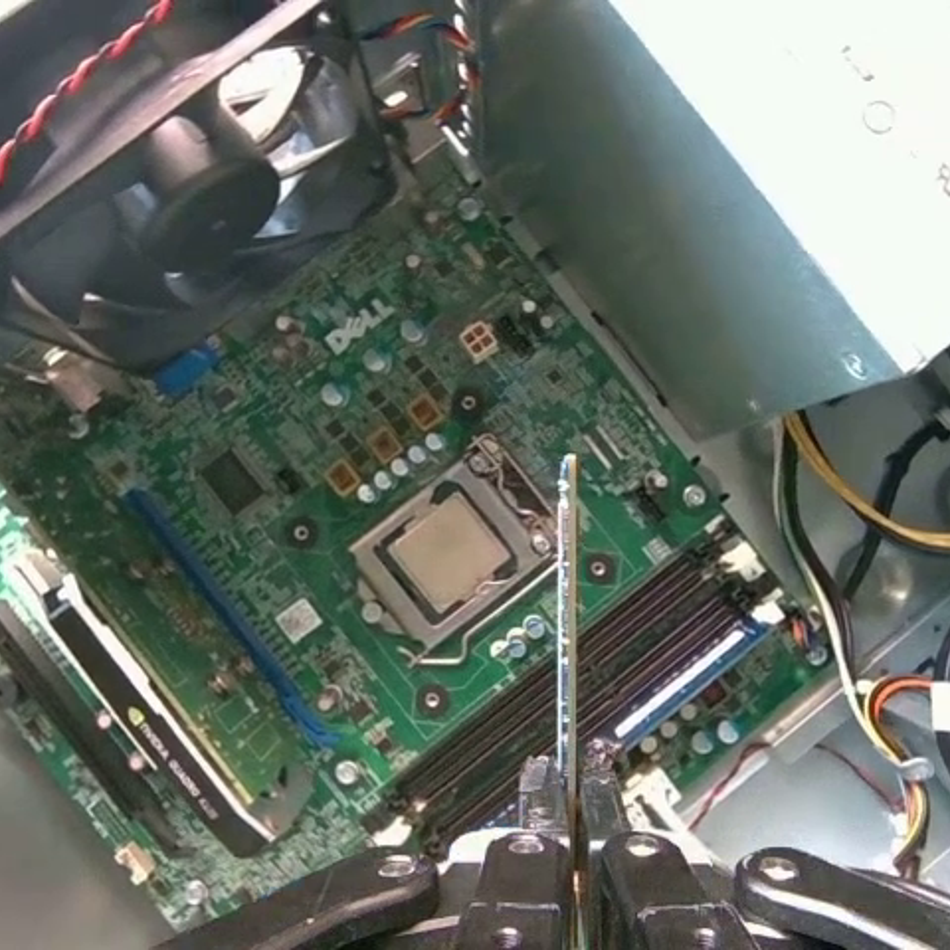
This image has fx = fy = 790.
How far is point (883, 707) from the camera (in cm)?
26.0
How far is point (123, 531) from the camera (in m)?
0.24
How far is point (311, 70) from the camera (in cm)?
16.9
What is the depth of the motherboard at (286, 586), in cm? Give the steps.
Physical span: about 25.0 cm
Edges: (3, 709), (661, 425)
Span in the image = sqrt((661 - 3)^2 + (709 - 425)^2) = 717 px
Depth = focal length * physical span / span in the image = 790 * 25.0 / 717 = 27.5 cm
